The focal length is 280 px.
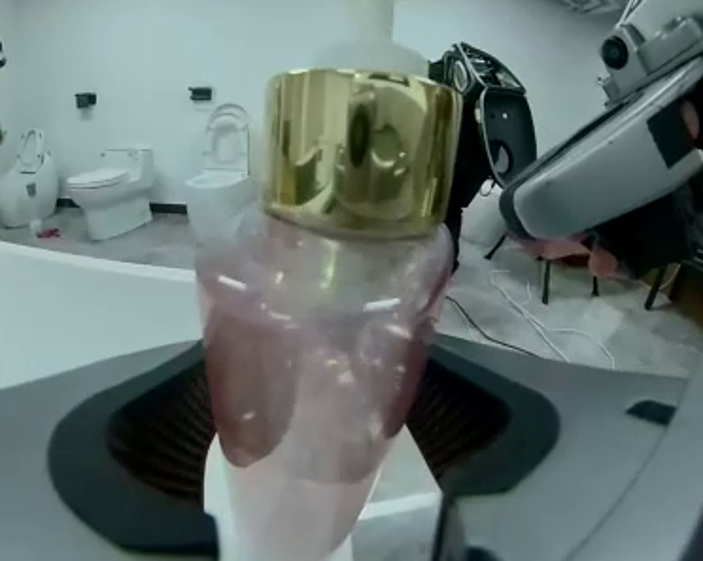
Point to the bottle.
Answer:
(331,293)

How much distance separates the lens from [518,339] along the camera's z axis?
1.30 m

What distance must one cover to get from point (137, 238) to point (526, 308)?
8.136 ft

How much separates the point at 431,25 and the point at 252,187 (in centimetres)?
207.7

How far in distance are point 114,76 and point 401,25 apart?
8.276 ft

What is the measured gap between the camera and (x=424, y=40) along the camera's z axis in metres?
1.84

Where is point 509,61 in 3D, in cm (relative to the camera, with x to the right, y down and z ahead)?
(159.3, -193.4, 205.2)

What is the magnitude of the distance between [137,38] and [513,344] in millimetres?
3290

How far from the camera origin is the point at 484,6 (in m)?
1.75

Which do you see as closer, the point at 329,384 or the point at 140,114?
the point at 329,384

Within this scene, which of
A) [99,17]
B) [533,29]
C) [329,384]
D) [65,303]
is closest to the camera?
[329,384]

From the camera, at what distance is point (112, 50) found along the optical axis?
133.3cm

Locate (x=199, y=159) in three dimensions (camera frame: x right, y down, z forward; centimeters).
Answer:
(-125.9, -96.7, 199.0)

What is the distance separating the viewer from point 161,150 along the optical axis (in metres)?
1.88

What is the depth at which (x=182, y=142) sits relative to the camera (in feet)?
6.19

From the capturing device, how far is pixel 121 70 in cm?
145.0

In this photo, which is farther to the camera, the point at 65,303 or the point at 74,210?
the point at 74,210

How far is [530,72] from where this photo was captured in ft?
7.03
